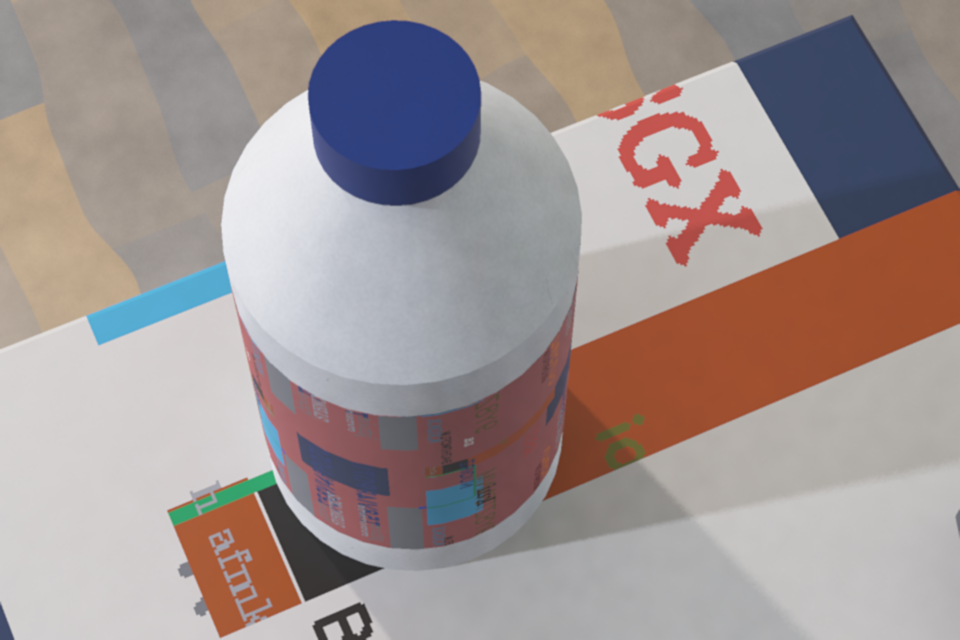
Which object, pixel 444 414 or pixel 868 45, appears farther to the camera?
pixel 868 45

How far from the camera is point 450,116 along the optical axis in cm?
38.2

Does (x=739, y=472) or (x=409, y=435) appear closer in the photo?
(x=409, y=435)

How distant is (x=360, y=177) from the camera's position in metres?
0.382

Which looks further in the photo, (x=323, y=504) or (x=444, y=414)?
(x=323, y=504)

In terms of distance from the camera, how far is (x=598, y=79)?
1.370 metres

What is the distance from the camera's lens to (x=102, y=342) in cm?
53.2

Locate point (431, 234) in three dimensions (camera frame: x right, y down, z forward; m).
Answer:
(-0.009, -0.015, 0.397)

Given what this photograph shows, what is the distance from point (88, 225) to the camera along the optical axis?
1326mm

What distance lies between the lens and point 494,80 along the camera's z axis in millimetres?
1369

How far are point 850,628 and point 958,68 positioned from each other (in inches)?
36.39

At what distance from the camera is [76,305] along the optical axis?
4.275 ft

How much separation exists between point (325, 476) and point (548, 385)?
0.053 meters

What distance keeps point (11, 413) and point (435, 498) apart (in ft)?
0.384

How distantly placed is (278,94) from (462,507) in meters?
0.914

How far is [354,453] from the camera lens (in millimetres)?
446

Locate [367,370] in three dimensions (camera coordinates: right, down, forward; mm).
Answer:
(-21, 9, 411)
